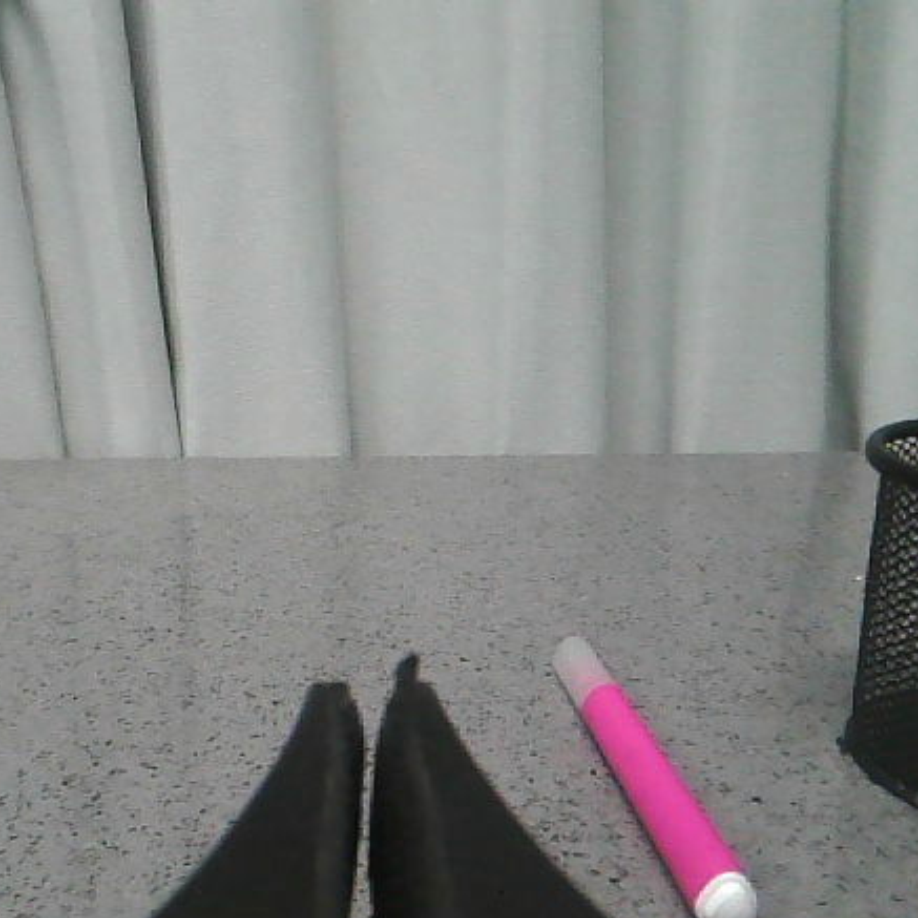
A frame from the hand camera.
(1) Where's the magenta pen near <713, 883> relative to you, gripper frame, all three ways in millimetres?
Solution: To get to the magenta pen near <713, 883>: 83 mm right, 108 mm down and 98 mm forward.
